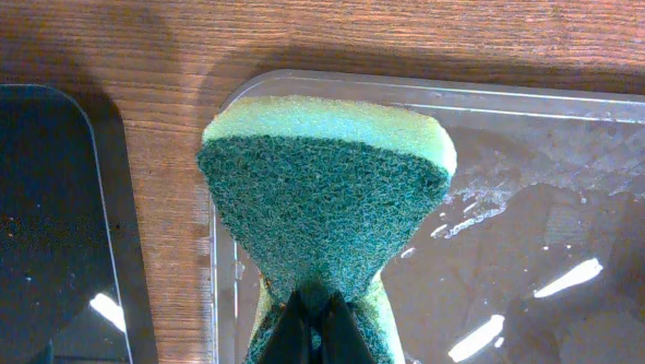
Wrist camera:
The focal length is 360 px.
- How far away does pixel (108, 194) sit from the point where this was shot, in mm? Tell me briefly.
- The range from the camera to pixel (108, 194) is 199 millimetres.
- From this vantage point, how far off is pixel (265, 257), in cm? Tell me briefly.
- The distance from the camera to pixel (265, 257) is 8.9 centimetres.
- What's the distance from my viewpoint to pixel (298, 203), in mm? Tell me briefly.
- From where the picture was taken, pixel (298, 203) is about 79 millimetres away.
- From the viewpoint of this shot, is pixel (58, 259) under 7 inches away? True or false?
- False.
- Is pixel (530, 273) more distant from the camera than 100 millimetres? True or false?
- True.
